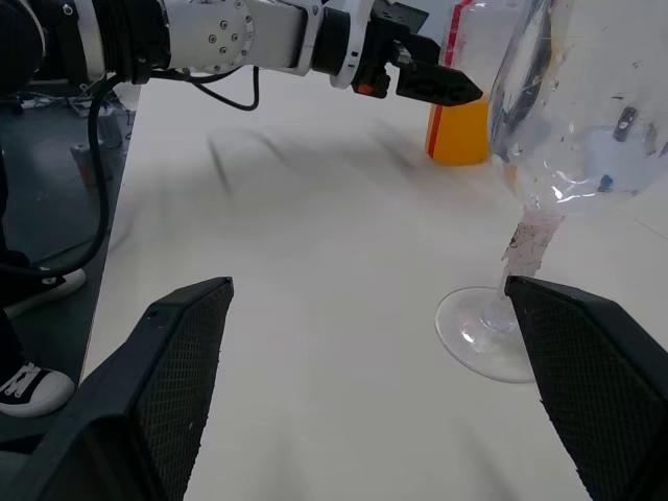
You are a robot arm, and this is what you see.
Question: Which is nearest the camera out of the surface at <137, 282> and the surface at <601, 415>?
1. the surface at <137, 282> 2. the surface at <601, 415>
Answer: 2.

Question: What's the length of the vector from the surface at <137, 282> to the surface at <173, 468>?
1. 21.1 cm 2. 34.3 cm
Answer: 1.

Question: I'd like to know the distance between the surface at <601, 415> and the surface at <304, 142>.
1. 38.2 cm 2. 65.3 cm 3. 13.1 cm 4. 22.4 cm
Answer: 1.

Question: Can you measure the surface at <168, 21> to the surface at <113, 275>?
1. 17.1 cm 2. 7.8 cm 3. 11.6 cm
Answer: 1.

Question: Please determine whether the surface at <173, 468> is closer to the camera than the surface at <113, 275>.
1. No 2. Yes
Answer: 2.

